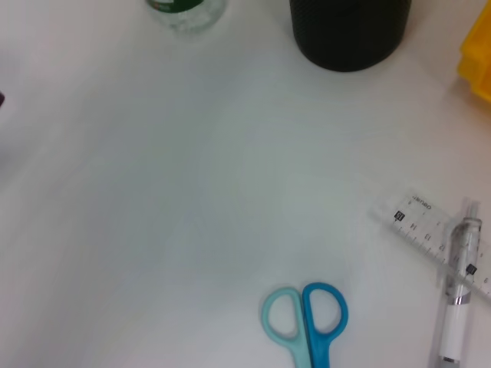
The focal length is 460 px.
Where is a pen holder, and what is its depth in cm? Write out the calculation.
Location: (341, 34)
Opposite edges: (294, 35), (402, 35)
Size in pixels = 402 − 294 = 108 px
True size ≈ 7.1 cm
Distance from the camera = focal length × true size ÷ size in pixels = 460 × 7.1 ÷ 108 = 30.2 cm
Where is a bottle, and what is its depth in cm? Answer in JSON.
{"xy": [188, 17], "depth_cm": 34.2}
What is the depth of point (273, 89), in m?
0.336
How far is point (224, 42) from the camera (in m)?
0.353
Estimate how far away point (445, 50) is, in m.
0.320
